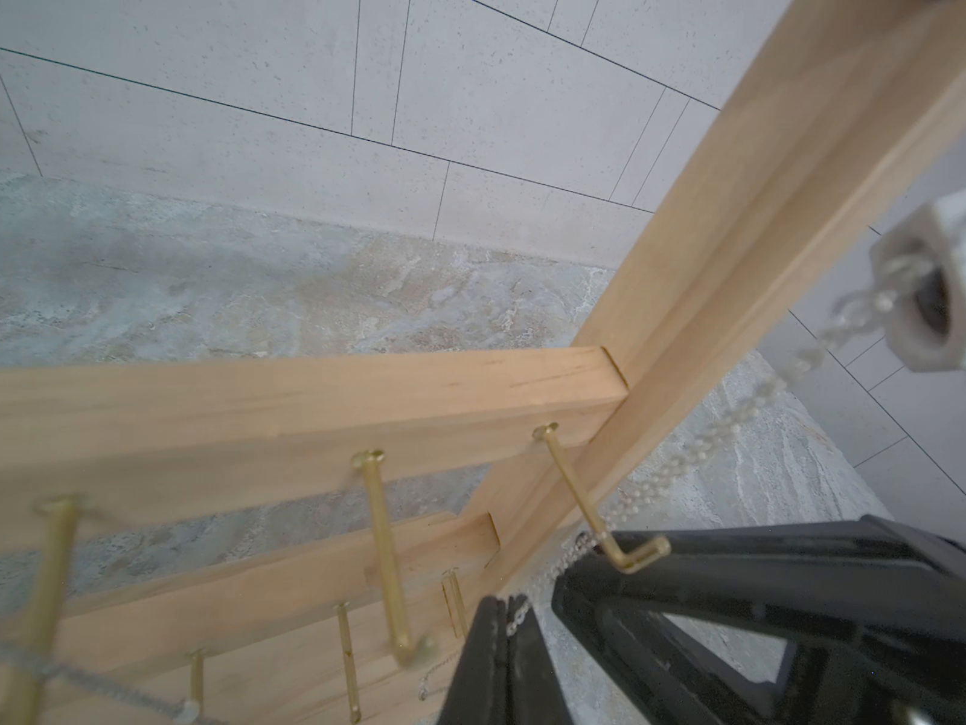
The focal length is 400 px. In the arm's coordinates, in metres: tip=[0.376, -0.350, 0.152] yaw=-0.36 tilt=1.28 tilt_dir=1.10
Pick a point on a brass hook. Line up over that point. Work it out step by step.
Brass hook: at (546, 434)
Going straight down, the gripper lands at: (409, 707)
Gap right in the image ≈ -0.002 m
Gap up in the image ≈ 0.023 m
Image right, in the arm's axes = (cos(yaw), sin(yaw)) = (cos(-0.36), sin(-0.36)) = (0.936, -0.352)
Image up, in the arm's axes = (-sin(yaw), cos(yaw)) = (0.352, 0.936)
Move = gap right × image right + gap up × image up = -0.002 × (0.936, -0.352) + 0.023 × (0.352, 0.936) = (0.006, 0.022) m
Target = tip + move = (0.376, -0.350) + (0.006, 0.022) = (0.382, -0.328) m
Distance to move = √(0.006² + 0.022²) = 0.023 m
Lined up before the move (within 0.02 m)? 0.023 ≥ 0.02, so no
